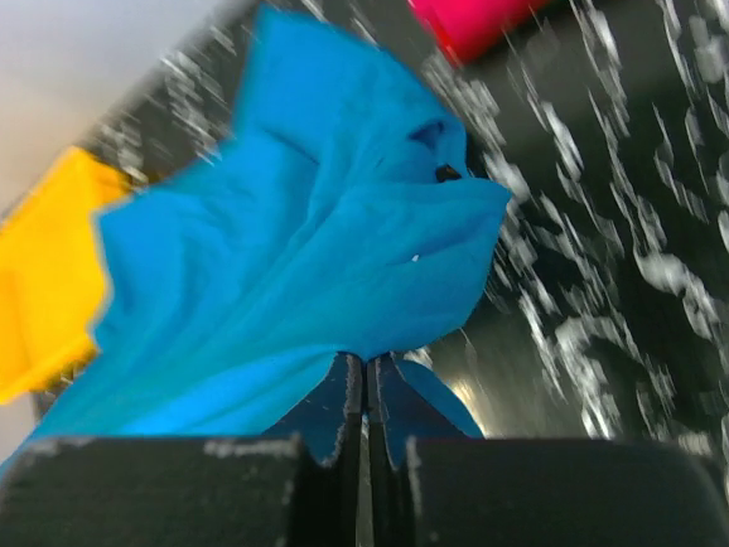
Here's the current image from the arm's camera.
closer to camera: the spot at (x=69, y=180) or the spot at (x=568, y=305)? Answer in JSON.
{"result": "spot at (x=568, y=305)"}

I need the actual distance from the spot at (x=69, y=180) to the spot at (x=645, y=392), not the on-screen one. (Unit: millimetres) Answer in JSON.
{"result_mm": 749}

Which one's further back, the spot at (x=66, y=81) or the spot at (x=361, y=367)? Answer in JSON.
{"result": "spot at (x=66, y=81)"}

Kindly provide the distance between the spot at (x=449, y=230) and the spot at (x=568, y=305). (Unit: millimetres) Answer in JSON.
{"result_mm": 216}

